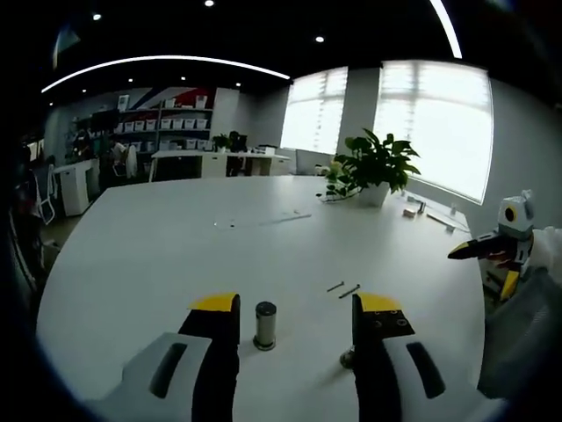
**By what amount is the potted plant near (372, 167) deeper than the pin near (263, 324)? Give it in mm. Tell me briefly.**
About 604 millimeters.

**How long would a straight line from the pin near (263, 324) to the potted plant near (372, 167) be? Give it in mm. Tell me briefly.**
My estimate is 779 millimeters.

**Between the point at (244, 299) and the point at (442, 126), which is nearer the lens? Tell me briefly.**
I'd say the point at (244, 299).

**In the actual world, the point at (283, 127) is how far from the point at (244, 299)? Give it in mm. Tell me briefly.**
About 4442 millimeters apart.

**What's the range from the camera to the point at (219, 239)? Give it in mm. Tell me briefly.**
About 368 millimeters.

**distance camera the point at (222, 151)
Give it in mm. Tell me briefly.**
The depth is 2995 millimeters.

**Depth estimate for the point at (307, 295), please. Give it in mm. Tell me briefly.**
It's about 259 millimeters away.

**Depth reading at the point at (283, 127)? Give it in mm. Tell me briefly.**
Roughly 4085 millimeters from the viewpoint.

